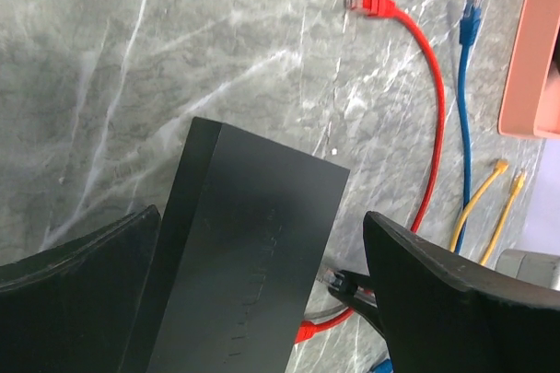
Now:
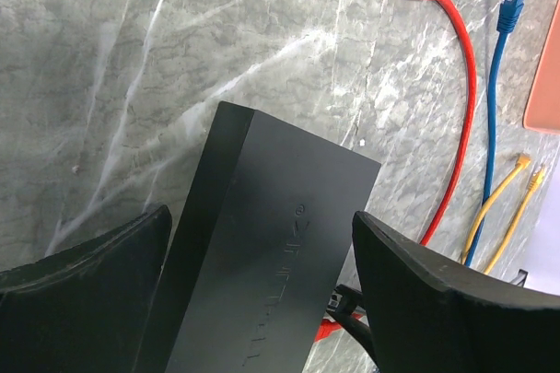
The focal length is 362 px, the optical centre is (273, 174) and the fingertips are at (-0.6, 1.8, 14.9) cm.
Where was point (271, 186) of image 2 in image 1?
[243, 193]
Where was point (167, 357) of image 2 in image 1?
[149, 354]
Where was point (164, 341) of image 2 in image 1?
[146, 339]
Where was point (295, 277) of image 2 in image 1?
[271, 278]
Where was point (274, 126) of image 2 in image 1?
[243, 139]
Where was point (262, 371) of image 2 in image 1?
[243, 369]
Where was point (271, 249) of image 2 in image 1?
[246, 250]
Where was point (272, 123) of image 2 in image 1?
[240, 136]
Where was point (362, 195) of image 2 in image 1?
[334, 202]
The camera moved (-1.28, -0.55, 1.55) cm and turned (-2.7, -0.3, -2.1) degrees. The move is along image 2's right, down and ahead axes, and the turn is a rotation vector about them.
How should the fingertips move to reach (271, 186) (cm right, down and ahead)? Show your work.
Match in image 1: (243, 193)
Lens distortion: small
Corrected for the turn = (243, 193) rotated by (2.7, 0.3, 2.1) degrees = (245, 175)
Shift in x = 245 - 271 = -26 px
Pixels from centre = 245 - 273 = -28 px
Depth = (focal length * move right - pixels from centre * move ahead) / shift = (362 * (-1.28) - (-28) * 1.55) / (-26) = (-463.36 - (-43.4)) / (-26) = -419.96 / (-26) = 16.2 cm
Right of the camera = (x - centre x) * depth / focal length = (271 - 273) * 16.2 / 362 = -0.1 cm
Down from the camera = (y - centre y) * depth / focal length = (186 - 174) * 16.2 / 362 = 0.5 cm
From the fingertips = (right, down, depth) - fingertips = (-0.1, 0.5, 16.2) - (-0.6, 1.8, 14.9) = (0.5, -1.3, 1.3) cm
Between the fingers? no
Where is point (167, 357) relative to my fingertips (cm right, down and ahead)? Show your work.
Match in image 1: (149, 354)
Lens distortion: small
Corrected for the turn = (149, 354) rotated by (2.7, 0.3, 2.1) degrees = (148, 328)
Shift in y = 328 - 357 = -29 px
Pixels from centre = 328 - 174 = 154 px
Depth = (focal length * move down - pixels from centre * move ahead) / shift = (362 * (-0.55) - 154 * 1.55) / (-29) = (-199.1 - 238.7) / (-29) = -437.8 / (-29) = 15.1 cm
Right of the camera = (x - centre x) * depth / focal length = (167 - 273) * 15.1 / 362 = -4.4 cm
Down from the camera = (y - centre y) * depth / focal length = (357 - 174) * 15.1 / 362 = 7.6 cm
From the fingertips = (right, down, depth) - fingertips = (-4.4, 7.6, 15.1) - (-0.6, 1.8, 14.9) = (-3.8, 5.8, 0.2) cm
Between the fingers? no
